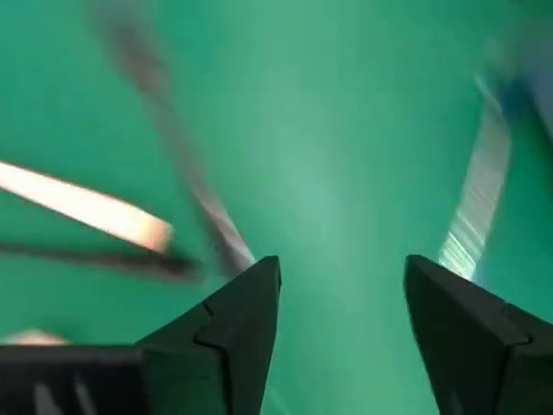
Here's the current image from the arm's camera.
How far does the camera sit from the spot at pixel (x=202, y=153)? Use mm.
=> 243 mm
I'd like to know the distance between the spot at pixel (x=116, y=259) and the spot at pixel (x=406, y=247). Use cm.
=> 18.6 cm
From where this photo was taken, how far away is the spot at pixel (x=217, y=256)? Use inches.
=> 9.3 in
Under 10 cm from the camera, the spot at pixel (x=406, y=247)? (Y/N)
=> N
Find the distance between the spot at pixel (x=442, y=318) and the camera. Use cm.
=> 8.0 cm
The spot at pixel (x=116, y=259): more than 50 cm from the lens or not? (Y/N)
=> N
